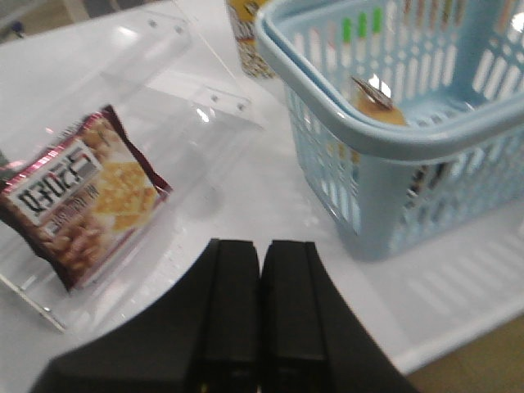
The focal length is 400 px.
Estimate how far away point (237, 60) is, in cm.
68.4
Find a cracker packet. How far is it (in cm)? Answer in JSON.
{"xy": [90, 191], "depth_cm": 38.7}
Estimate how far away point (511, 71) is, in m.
0.473
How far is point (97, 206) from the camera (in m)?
0.394
